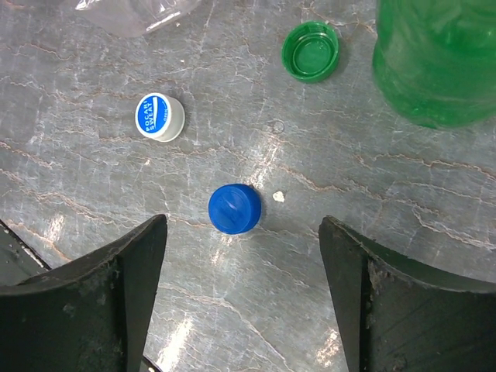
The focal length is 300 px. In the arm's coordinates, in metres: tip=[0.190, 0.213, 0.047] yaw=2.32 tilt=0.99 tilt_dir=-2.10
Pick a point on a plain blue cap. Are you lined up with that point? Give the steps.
Plain blue cap: pixel (235, 204)
Where the gripper would land, going straight down: (265, 218)
Error right in the image ≈ -0.014 m
Error up in the image ≈ 0.009 m
Image right, in the arm's axes = (cos(yaw), sin(yaw)) = (cos(2.32), sin(2.32)) = (-0.681, 0.732)
Image up, in the arm's axes = (-sin(yaw), cos(yaw)) = (-0.732, -0.681)
Move = error right * image right + error up * image up = -0.014 * (-0.681, 0.732) + 0.009 * (-0.732, -0.681) = (0.003, -0.016) m
New position = tip + move = (0.190, 0.213) + (0.003, -0.016) = (0.193, 0.197) m
Distance to move = sqrt(0.003^2 + (-0.016)^2) = 0.016 m
Lined up (within 0.02 m)? 0.016 < 0.02, so yes
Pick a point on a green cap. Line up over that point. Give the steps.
Green cap: pixel (311, 46)
Where the gripper would land, going straight down: (265, 218)
Error right in the image ≈ 0.030 m
Error up in the image ≈ 0.097 m
Image right, in the arm's axes = (cos(yaw), sin(yaw)) = (cos(2.32), sin(2.32)) = (-0.681, 0.732)
Image up, in the arm's axes = (-sin(yaw), cos(yaw)) = (-0.732, -0.681)
Move = error right * image right + error up * image up = 0.030 * (-0.681, 0.732) + 0.097 * (-0.732, -0.681) = (-0.091, -0.044) m
New position = tip + move = (0.190, 0.213) + (-0.091, -0.044) = (0.099, 0.169) m
Distance to move = sqrt((-0.091)^2 + (-0.044)^2) = 0.101 m
Lined up already (within 0.02 m)? 0.101 >= 0.02, so no
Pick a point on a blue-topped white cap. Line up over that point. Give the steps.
Blue-topped white cap: pixel (159, 118)
Where the gripper would land, going straight down: (265, 218)
Error right in the image ≈ -0.065 m
Error up in the image ≈ 0.064 m
Image right, in the arm's axes = (cos(yaw), sin(yaw)) = (cos(2.32), sin(2.32)) = (-0.681, 0.732)
Image up, in the arm's axes = (-sin(yaw), cos(yaw)) = (-0.732, -0.681)
Move = error right * image right + error up * image up = -0.065 * (-0.681, 0.732) + 0.064 * (-0.732, -0.681) = (-0.003, -0.091) m
New position = tip + move = (0.190, 0.213) + (-0.003, -0.091) = (0.187, 0.122) m
Distance to move = sqrt((-0.003)^2 + (-0.091)^2) = 0.091 m
Lined up already (within 0.02 m)? 0.091 >= 0.02, so no
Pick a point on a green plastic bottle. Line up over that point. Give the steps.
Green plastic bottle: pixel (435, 53)
Where the gripper would land, going straight down: (265, 218)
Error right in the image ≈ 0.075 m
Error up in the image ≈ 0.049 m
Image right, in the arm's axes = (cos(yaw), sin(yaw)) = (cos(2.32), sin(2.32)) = (-0.681, 0.732)
Image up, in the arm's axes = (-sin(yaw), cos(yaw)) = (-0.732, -0.681)
Move = error right * image right + error up * image up = 0.075 * (-0.681, 0.732) + 0.049 * (-0.732, -0.681) = (-0.087, 0.022) m
New position = tip + move = (0.190, 0.213) + (-0.087, 0.022) = (0.103, 0.235) m
Distance to move = sqrt((-0.087)^2 + 0.022^2) = 0.090 m
Lined up already (within 0.02 m)? 0.090 >= 0.02, so no
